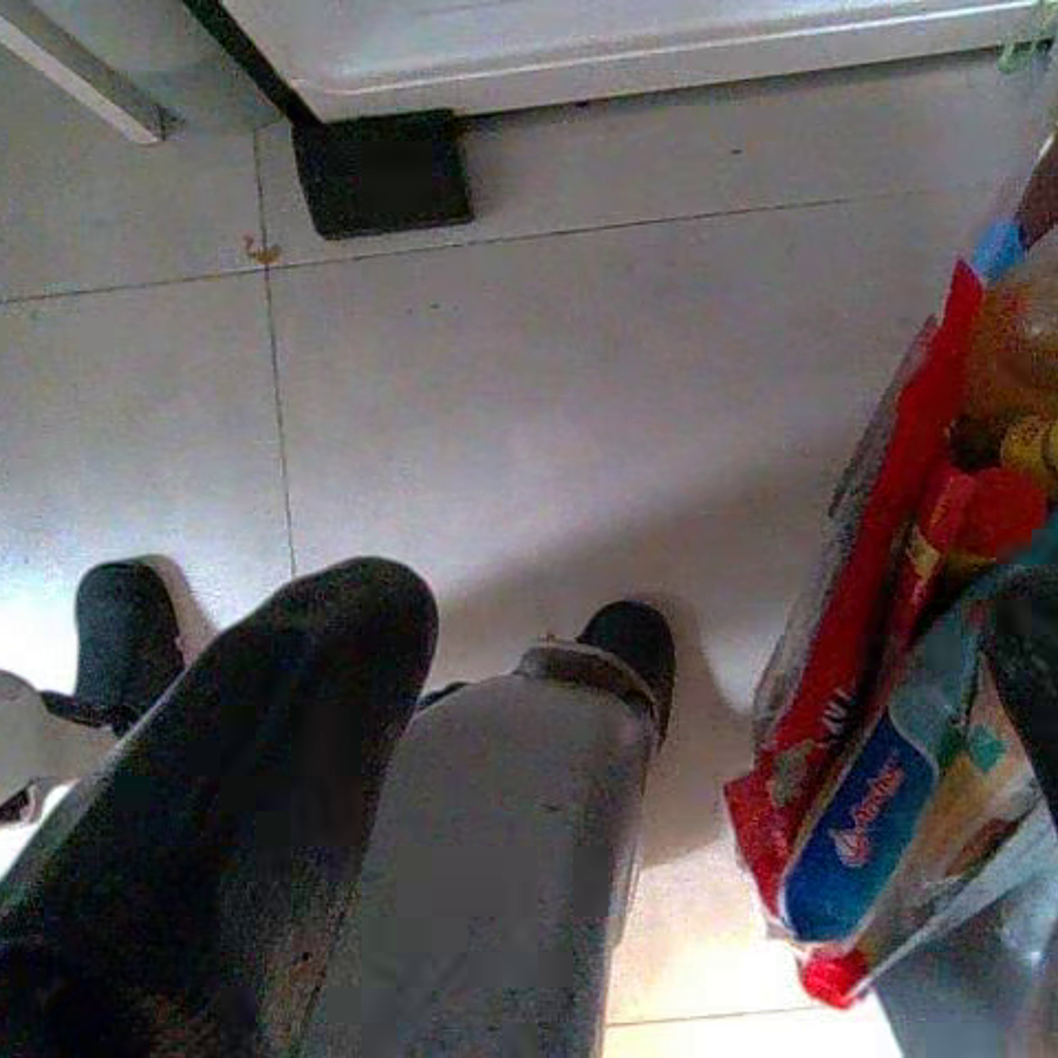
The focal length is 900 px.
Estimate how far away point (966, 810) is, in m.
0.237
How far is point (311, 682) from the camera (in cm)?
7.3
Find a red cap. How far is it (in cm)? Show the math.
Location: (1003, 508)
Opposite edges: (993, 557), (1017, 472)
Apparent span = √((1017 − 993)² + (557 − 472)²) = 88 px
Physical span ≈ 2.4 cm
Depth = focal length × physical span / apparent span = 900 × 2.4 / 88 = 24.5 cm
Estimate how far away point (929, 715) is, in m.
0.248
